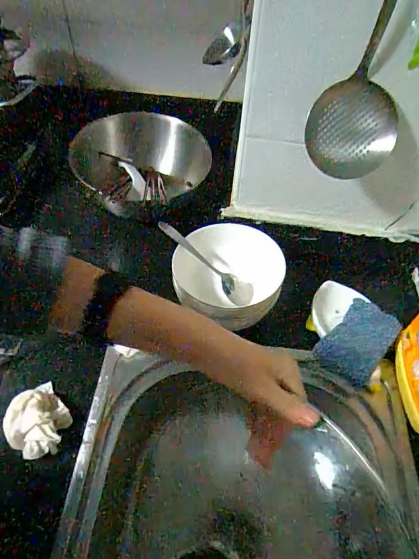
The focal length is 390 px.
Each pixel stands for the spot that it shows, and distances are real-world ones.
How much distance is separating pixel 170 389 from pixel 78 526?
0.189 meters

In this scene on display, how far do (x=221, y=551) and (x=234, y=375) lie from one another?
20.8 centimetres

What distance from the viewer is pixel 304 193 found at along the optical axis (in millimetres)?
600

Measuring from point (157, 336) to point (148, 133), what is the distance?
454 millimetres

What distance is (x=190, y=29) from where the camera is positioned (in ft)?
1.591

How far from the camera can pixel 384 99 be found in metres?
0.451

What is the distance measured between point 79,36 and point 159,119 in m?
0.211

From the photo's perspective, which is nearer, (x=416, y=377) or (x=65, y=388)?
(x=416, y=377)

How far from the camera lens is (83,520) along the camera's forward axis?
44.9 cm

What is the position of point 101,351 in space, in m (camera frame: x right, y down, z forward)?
(-0.162, 0.107, 0.581)

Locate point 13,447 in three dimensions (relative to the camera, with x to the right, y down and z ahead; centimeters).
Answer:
(-23.5, 20.0, 46.5)

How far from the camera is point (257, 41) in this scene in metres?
0.482

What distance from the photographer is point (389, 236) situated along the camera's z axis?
645mm

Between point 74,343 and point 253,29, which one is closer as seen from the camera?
point 253,29

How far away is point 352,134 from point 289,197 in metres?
0.142

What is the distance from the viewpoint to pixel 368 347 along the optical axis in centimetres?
54.3

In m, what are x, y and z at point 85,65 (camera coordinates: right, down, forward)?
(-0.216, -0.372, 0.677)

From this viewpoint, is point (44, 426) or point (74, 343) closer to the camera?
point (44, 426)

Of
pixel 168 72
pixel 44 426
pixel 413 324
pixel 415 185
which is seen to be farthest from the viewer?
pixel 168 72

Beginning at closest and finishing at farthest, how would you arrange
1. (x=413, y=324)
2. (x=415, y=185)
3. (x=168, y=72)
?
(x=413, y=324) < (x=415, y=185) < (x=168, y=72)

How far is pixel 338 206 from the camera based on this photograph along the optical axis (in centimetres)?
61.1

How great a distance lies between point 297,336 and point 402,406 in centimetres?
21.1

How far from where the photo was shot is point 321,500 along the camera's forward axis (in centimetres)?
47.3
